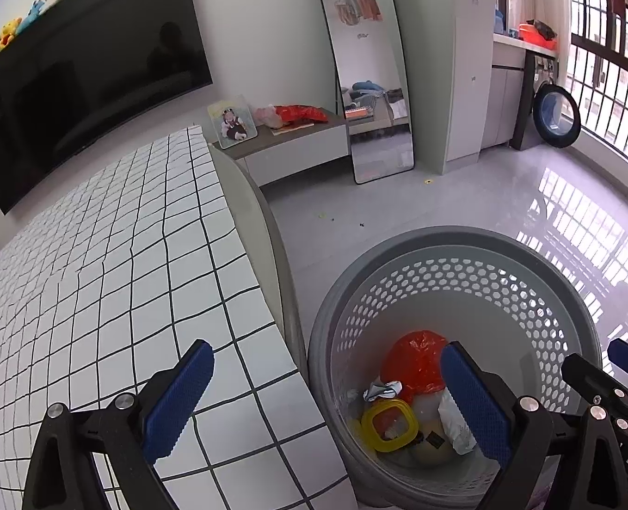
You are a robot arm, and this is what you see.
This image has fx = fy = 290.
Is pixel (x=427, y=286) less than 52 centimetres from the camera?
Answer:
yes
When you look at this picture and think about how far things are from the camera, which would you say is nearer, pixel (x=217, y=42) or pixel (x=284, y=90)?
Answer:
pixel (x=217, y=42)
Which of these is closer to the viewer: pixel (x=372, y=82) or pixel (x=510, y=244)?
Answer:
pixel (x=510, y=244)
